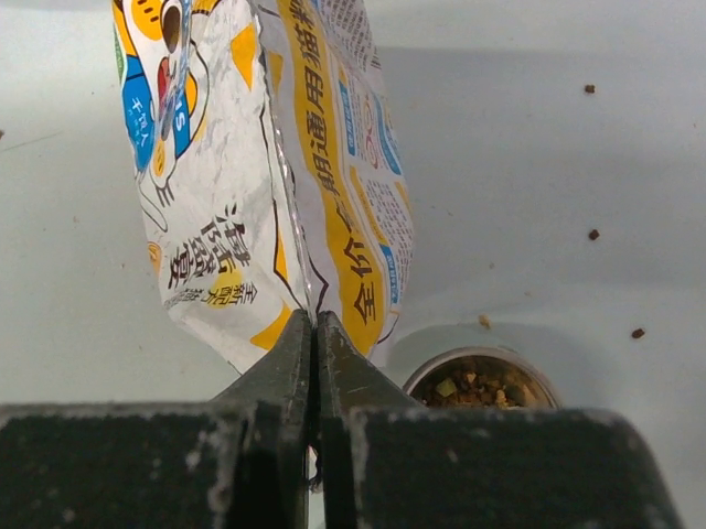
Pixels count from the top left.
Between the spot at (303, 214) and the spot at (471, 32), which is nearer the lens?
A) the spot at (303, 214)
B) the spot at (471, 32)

A

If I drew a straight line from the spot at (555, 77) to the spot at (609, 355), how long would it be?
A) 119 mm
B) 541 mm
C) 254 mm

C

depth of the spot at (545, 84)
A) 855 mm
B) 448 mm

B

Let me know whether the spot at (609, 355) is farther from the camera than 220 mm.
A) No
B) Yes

B

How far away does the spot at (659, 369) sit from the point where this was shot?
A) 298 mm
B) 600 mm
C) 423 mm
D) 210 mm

C

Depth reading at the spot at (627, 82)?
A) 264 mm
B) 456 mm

B

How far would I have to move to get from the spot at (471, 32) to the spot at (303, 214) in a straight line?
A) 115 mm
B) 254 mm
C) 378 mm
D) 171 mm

C

